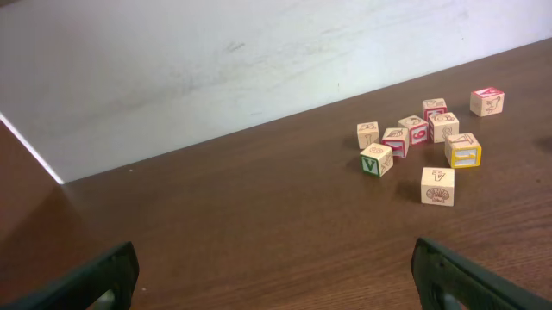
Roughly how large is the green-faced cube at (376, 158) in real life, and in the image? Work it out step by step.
Actual size ≈ 4.4 cm
Edges: (376, 143), (376, 175)
Size in the image = 175 - 143 = 32 px
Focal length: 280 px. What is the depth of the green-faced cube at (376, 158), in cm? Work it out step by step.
Distance from the camera = focal length · actual size / size in the image = 280 · 4.4 / 32 = 38.5 cm
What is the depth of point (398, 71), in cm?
59.5
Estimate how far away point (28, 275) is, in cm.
40.4
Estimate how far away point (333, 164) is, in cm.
42.2
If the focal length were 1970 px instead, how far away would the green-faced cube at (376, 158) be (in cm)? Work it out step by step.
Distance from the camera = focal length · actual size / size in the image = 1970 · 4.4 / 32 = 270.9 cm
